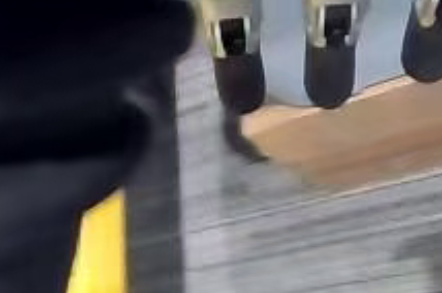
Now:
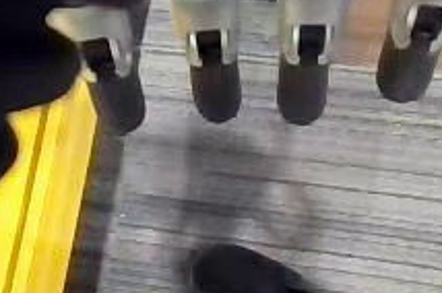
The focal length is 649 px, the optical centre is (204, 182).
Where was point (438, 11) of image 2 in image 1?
on the gripper
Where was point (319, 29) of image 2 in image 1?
on the gripper
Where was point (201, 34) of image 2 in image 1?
on the gripper
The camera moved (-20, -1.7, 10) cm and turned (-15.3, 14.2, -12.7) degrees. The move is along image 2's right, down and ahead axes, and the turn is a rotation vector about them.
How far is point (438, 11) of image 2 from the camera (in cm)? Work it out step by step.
Same point in image 1: it moves with the camera, so can't triangulate
Depth by eye ~ 14.0 cm
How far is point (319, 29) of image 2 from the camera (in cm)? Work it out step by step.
Same point in image 1: it moves with the camera, so can't triangulate
Depth by eye ~ 17.7 cm
